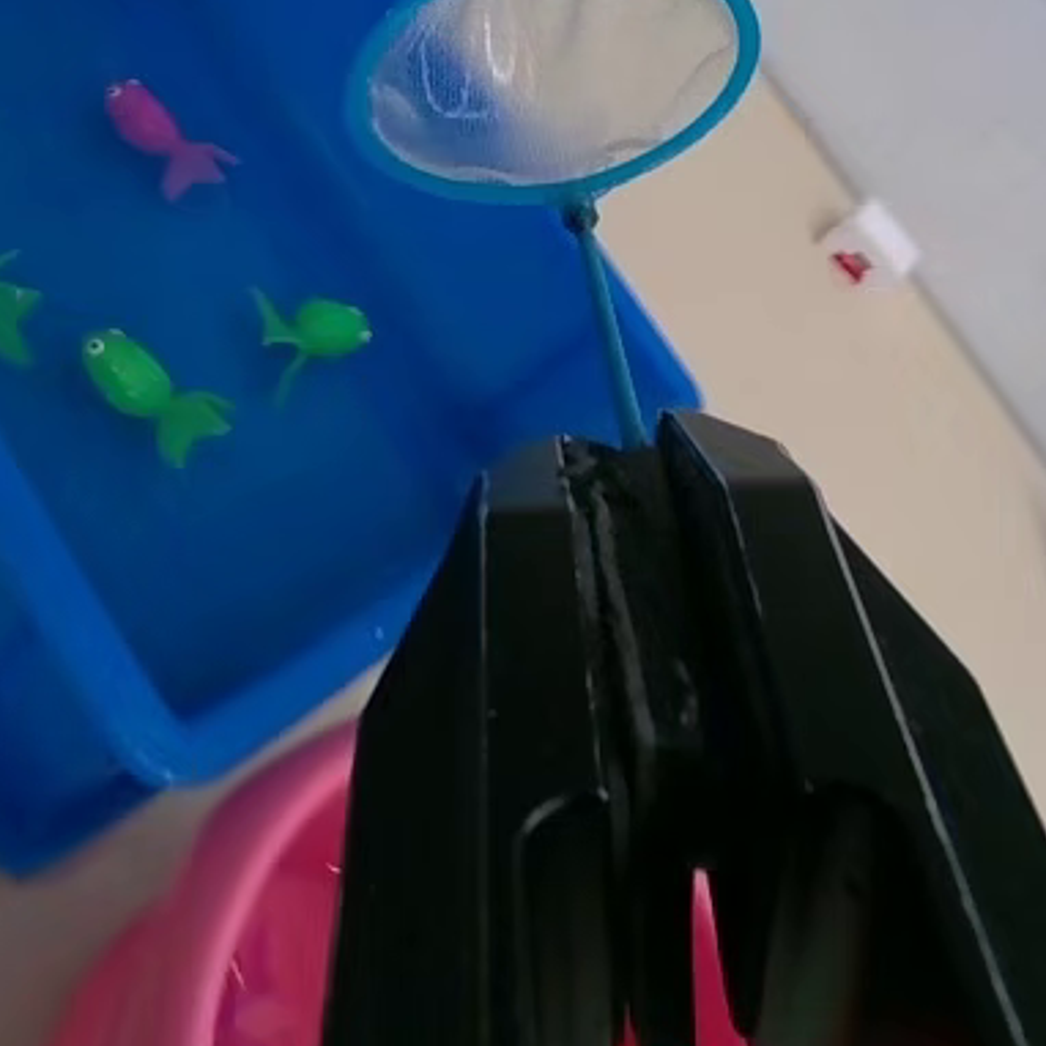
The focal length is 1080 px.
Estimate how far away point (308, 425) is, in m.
0.292
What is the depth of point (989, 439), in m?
0.685
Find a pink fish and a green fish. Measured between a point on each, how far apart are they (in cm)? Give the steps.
Pink fish: at (143, 121), depth ≈ 29.3 cm
Green fish: at (124, 371), depth ≈ 24.6 cm
Offset across the image ≈ 7.2 cm
Depth offset = 29.3 - 24.6 = 4.7 cm
Distance = √(offset across the image² + depth offset²) = √(7.2² + 4.7²) = 8.6 cm
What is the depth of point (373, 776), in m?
0.061
